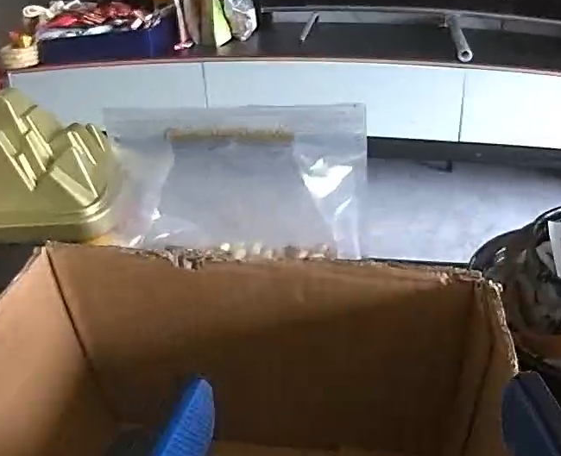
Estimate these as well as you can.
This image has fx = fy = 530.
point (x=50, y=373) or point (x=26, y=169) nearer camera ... point (x=50, y=373)
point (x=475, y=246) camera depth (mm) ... 1173
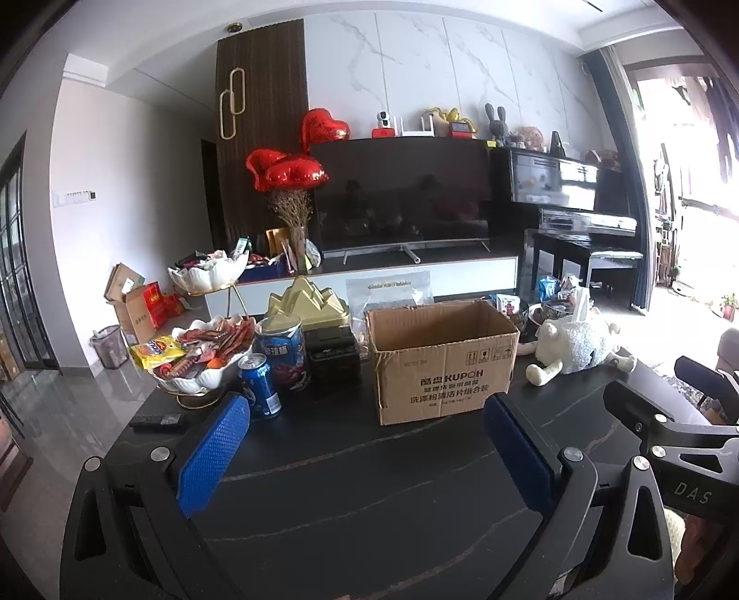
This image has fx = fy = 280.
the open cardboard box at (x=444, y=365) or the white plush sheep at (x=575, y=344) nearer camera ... open cardboard box
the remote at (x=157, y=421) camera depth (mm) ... 443
